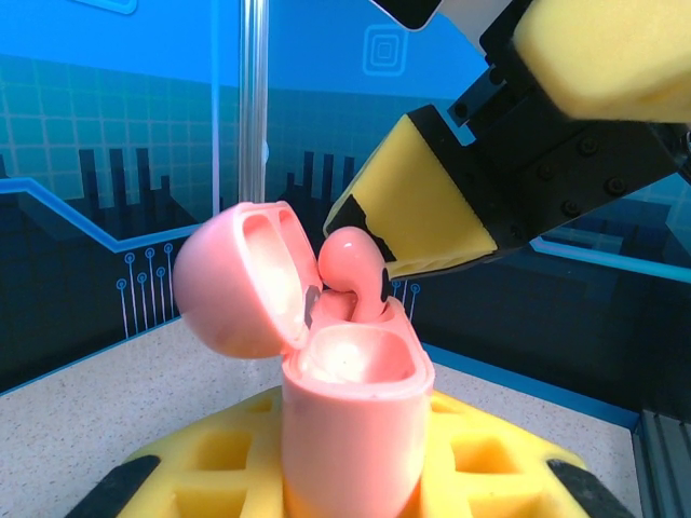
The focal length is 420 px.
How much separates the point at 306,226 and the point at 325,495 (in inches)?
30.51

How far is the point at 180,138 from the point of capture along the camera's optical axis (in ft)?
2.30

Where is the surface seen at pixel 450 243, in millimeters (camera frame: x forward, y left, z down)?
(137, -34, -5)

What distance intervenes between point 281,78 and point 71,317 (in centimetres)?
53.0

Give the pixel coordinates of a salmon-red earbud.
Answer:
[355, 264]

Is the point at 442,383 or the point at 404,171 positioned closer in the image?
the point at 404,171

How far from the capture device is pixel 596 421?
56.6cm

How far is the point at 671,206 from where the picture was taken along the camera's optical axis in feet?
1.75

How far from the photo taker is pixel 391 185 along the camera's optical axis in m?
0.13

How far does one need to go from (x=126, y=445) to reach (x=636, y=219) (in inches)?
27.13

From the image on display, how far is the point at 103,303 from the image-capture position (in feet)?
2.12

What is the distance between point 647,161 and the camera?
11.9cm

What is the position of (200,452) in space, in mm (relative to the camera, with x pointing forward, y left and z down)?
(69, 24, 32)

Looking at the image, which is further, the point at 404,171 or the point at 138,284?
the point at 138,284

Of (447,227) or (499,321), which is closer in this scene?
(447,227)

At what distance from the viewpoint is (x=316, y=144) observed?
768 millimetres

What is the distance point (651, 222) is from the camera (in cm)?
54.8

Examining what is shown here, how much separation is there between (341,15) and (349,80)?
0.10 metres
